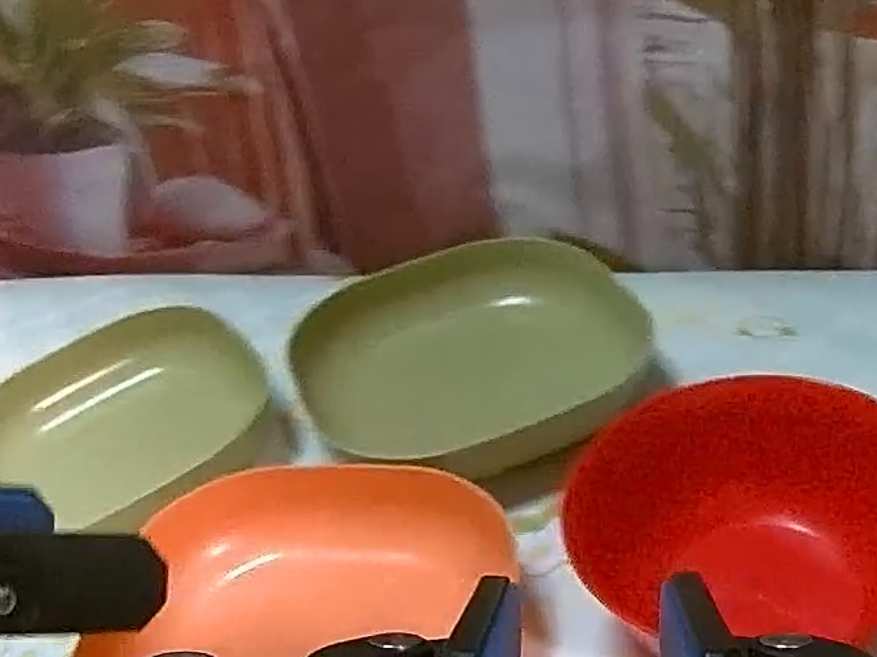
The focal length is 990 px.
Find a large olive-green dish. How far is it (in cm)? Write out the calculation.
Pixel: (482, 357)
Edges: (308, 418), (639, 301)
Apparent size = √((639 - 308)² + (418 - 301)²) = 351 px
Actual size ≈ 14.7 cm
Distance = focal length · actual size / apparent size = 990 · 14.7 / 351 = 41.5 cm
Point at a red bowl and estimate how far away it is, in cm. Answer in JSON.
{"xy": [810, 505], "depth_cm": 32.4}
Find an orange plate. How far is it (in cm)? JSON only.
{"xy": [285, 564], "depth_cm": 33.8}
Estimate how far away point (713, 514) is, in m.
0.332
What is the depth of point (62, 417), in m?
0.428
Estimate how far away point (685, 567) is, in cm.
32.5
